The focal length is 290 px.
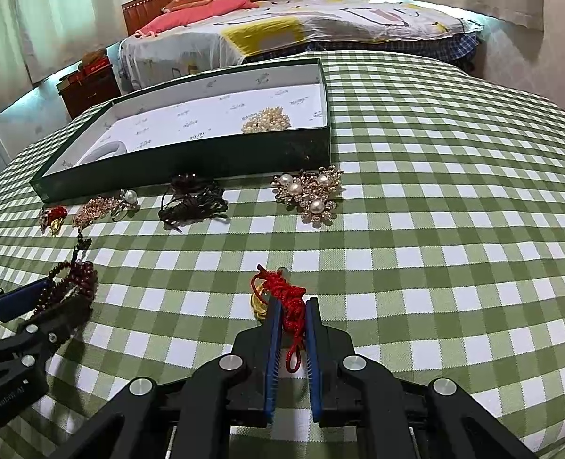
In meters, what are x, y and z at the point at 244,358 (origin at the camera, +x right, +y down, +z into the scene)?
(-0.011, 0.038, 0.079)

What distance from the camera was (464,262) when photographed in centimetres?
14.1

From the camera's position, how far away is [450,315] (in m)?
0.122

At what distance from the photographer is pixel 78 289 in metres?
0.151

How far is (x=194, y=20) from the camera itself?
164.5 cm

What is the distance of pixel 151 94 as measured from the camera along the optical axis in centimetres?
37.2

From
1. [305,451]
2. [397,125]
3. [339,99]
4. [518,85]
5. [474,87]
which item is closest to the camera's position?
[305,451]

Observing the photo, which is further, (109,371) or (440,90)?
(440,90)

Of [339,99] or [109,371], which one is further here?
[339,99]

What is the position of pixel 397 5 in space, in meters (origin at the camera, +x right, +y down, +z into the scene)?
(0.585, -1.188, 1.103)

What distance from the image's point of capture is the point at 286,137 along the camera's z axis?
19.5 centimetres

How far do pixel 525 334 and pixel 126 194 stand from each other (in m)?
0.283

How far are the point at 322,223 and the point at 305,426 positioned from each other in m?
0.116

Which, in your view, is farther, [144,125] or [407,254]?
[144,125]

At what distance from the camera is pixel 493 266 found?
0.442 ft

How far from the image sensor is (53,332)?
0.376 feet

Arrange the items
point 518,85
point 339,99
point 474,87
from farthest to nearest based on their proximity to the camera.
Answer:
point 518,85
point 474,87
point 339,99

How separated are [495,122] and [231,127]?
30.1 cm

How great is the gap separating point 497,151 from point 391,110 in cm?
12.1

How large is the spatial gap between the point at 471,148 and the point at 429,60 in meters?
0.412

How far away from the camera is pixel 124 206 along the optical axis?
222mm

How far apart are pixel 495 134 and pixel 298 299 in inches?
10.90

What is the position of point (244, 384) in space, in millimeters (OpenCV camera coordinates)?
(-11, 43, 72)
